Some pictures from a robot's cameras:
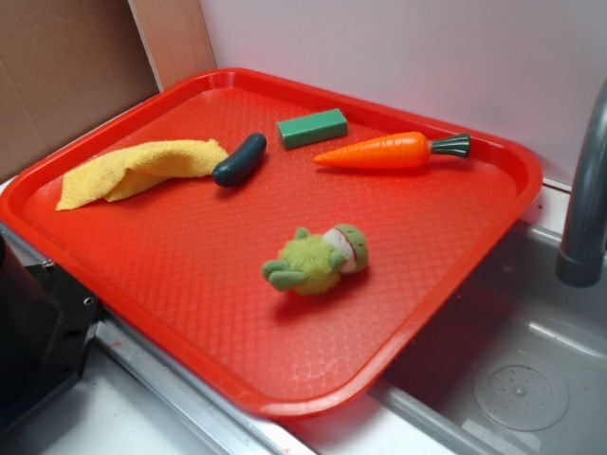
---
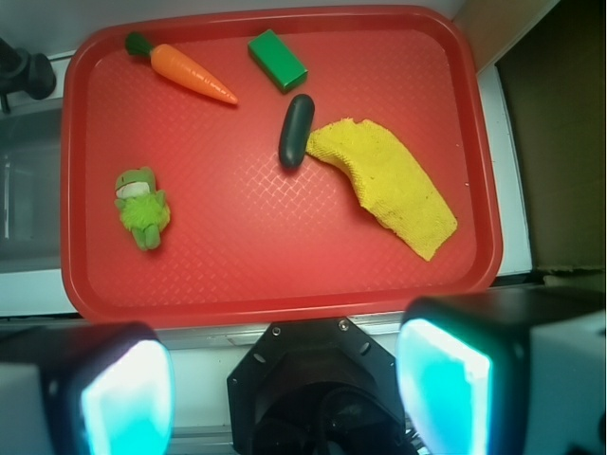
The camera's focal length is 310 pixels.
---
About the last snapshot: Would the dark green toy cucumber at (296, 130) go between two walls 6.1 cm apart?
Yes.
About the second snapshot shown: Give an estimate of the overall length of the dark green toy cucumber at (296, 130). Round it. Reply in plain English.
Along its longest axis, the dark green toy cucumber at (296, 130) measures 7 cm.
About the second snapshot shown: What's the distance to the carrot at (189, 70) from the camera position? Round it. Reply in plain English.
The distance between the lens and the carrot at (189, 70) is 29 cm.
